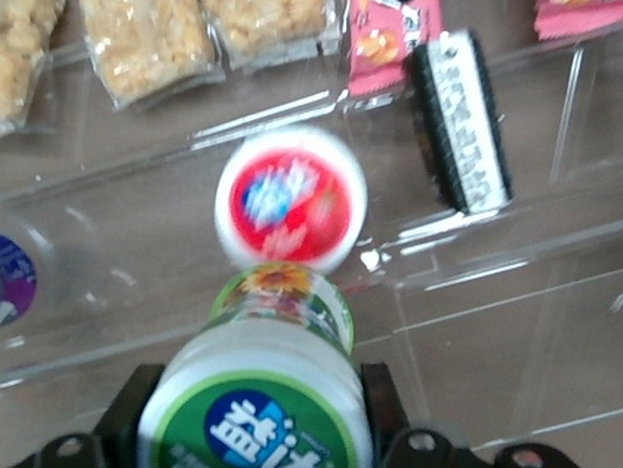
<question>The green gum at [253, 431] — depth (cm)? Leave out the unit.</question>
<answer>12.6</answer>
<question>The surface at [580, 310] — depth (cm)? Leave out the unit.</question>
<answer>38.1</answer>
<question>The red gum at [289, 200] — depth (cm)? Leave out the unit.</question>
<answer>20.5</answer>
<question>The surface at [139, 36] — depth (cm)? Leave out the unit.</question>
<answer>32.3</answer>
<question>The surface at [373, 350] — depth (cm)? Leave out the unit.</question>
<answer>39.0</answer>
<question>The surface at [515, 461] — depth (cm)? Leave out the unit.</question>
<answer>10.3</answer>
